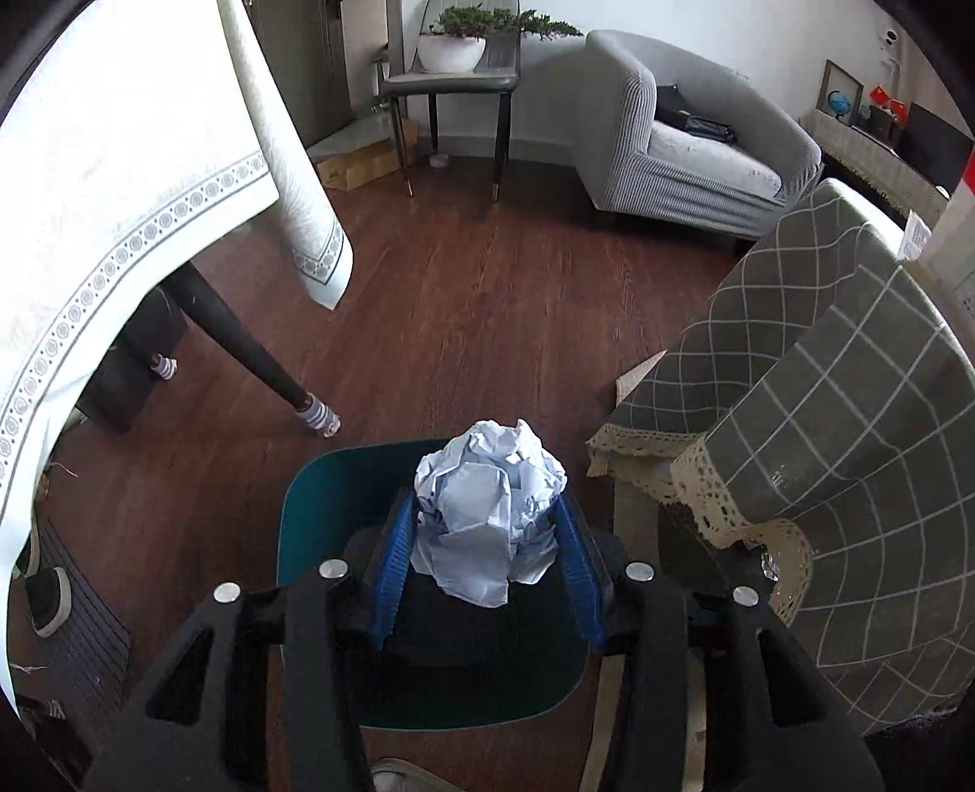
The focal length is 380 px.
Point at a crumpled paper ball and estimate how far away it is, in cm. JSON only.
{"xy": [491, 506], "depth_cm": 10.2}
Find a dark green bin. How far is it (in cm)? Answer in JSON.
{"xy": [317, 518], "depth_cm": 30.2}
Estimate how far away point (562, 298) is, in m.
0.82
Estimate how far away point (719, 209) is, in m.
0.81
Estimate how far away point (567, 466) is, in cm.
59.7
